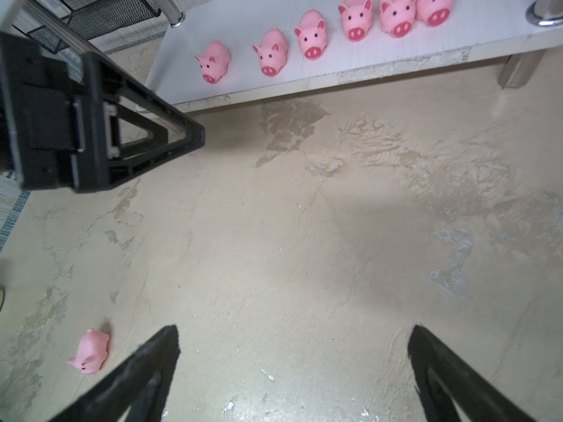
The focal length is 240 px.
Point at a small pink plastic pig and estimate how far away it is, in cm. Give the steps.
Pixel: (92, 346)
Opposite edges: (79, 343), (104, 360)
Size in the image = √((104 − 79)² + (360 − 343)²) = 30 px
Real size ≈ 3.7 cm
Distance from the camera = focal length × real size ÷ size in the image = 240 × 3.7 ÷ 30 = 29.6 cm
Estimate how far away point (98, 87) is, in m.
0.12
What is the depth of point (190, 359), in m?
0.27
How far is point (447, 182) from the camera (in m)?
0.24
